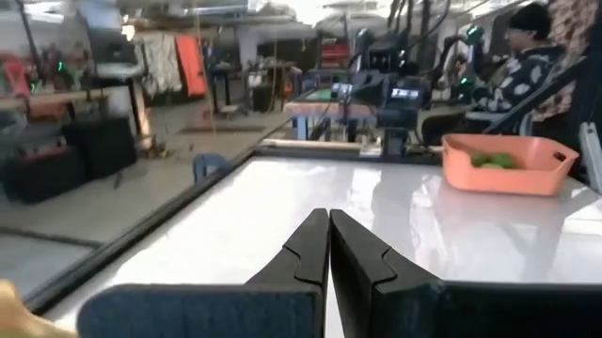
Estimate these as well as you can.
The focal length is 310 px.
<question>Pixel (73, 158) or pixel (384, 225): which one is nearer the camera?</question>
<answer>pixel (384, 225)</answer>
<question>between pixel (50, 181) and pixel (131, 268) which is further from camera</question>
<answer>pixel (50, 181)</answer>
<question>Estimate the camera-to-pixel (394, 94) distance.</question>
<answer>approx. 1.8 ft</answer>
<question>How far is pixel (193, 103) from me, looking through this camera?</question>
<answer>approx. 14.0 ft</answer>
